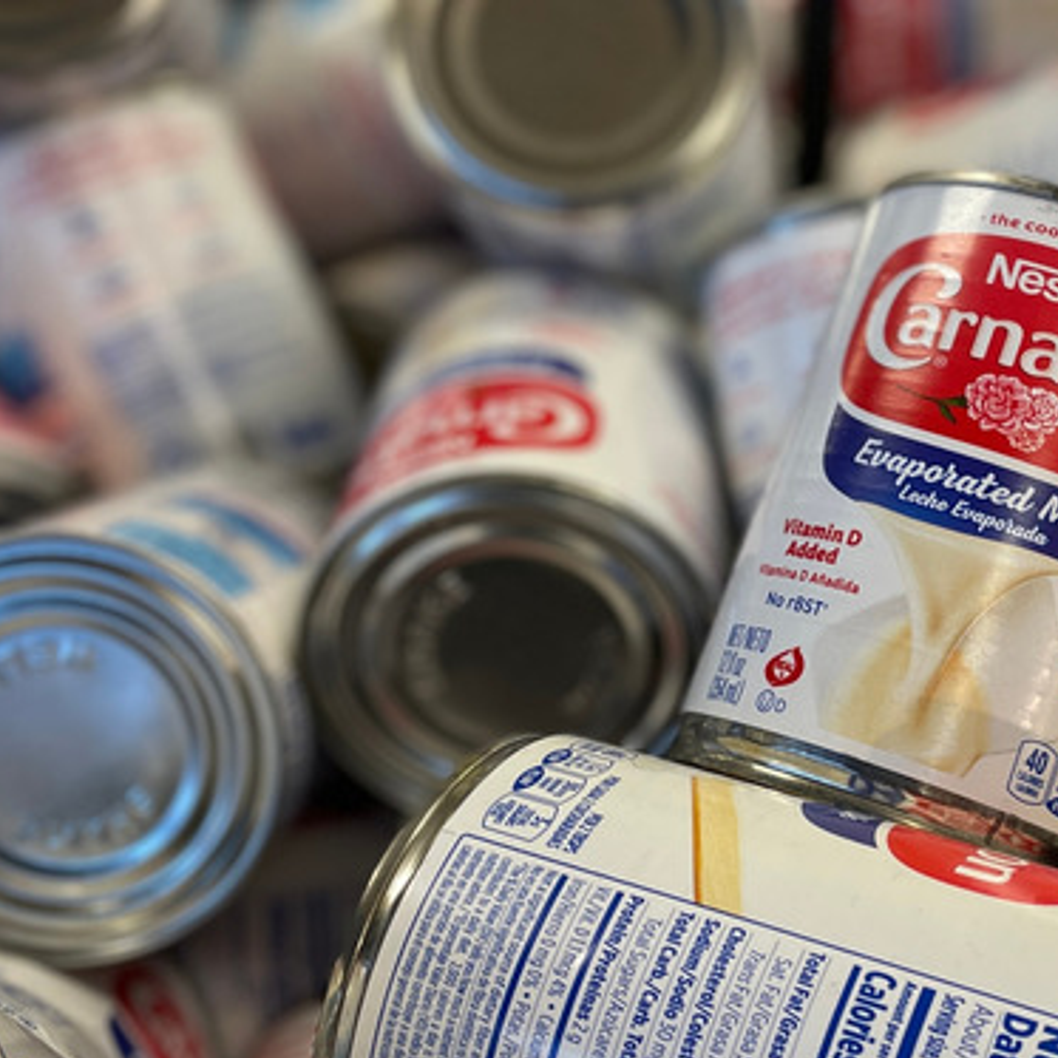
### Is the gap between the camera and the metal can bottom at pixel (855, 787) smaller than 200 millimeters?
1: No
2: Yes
1

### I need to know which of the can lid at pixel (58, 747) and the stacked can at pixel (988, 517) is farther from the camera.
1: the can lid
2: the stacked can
1

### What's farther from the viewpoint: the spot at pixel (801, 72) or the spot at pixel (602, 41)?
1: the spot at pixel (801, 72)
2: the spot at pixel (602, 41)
1

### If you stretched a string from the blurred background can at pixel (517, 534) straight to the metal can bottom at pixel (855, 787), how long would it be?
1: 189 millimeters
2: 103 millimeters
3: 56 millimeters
2

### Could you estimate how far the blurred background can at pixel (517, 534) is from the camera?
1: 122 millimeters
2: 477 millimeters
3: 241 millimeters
2

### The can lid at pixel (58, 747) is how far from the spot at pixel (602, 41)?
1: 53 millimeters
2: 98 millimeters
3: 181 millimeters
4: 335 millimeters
3

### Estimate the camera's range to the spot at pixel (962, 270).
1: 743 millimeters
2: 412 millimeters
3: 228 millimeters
2

